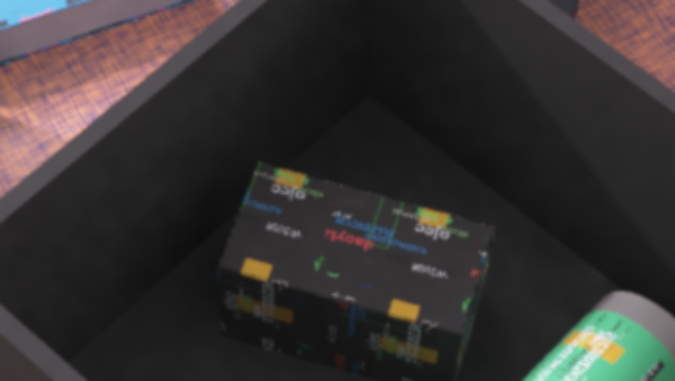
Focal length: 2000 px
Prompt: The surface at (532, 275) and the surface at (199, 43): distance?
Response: Approx. 24.3 cm

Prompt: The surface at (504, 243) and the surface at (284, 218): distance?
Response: Approx. 14.3 cm

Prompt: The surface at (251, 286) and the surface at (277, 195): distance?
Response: Approx. 4.9 cm

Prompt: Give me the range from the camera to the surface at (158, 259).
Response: Approx. 104.1 cm

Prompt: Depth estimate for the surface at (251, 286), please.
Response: Approx. 98.8 cm

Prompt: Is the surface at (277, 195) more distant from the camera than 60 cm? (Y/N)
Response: Y

